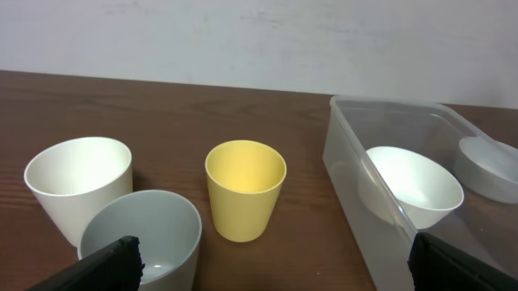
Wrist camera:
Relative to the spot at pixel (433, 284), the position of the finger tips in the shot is higher.
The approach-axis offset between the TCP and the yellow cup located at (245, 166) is 7.6 inches.
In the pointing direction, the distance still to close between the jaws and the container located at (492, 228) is 7.1 inches.
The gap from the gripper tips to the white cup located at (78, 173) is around 9.8 inches.
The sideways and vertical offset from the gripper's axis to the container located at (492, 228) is 10.2 inches to the right and 6.0 inches down.
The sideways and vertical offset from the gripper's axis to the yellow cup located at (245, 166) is 1.0 inches to the left and 3.0 inches down.
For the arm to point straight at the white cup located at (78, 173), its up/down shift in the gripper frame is 2.6 inches down.
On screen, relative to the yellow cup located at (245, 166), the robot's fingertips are lower.
